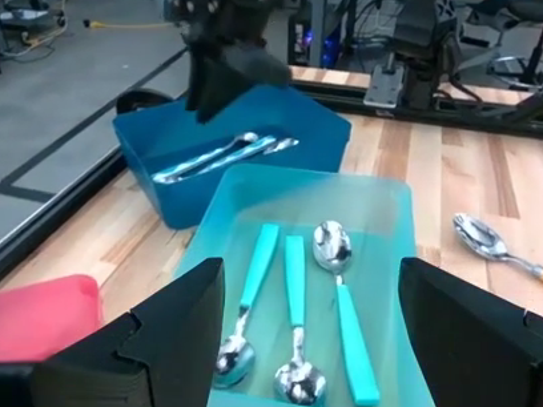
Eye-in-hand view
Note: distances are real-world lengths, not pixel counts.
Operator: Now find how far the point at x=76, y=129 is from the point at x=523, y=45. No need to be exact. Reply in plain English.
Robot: Straight line: 300 cm.
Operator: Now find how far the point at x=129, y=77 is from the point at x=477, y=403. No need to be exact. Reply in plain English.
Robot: Straight line: 318 cm.
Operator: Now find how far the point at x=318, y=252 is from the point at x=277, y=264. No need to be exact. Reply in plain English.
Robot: Straight line: 4 cm.
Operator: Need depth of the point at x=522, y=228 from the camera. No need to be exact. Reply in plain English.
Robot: 47 cm, roughly.
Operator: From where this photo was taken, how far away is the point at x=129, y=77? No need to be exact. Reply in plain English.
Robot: Its depth is about 295 cm.
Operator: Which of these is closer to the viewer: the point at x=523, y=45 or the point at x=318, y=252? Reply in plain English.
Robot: The point at x=318, y=252.
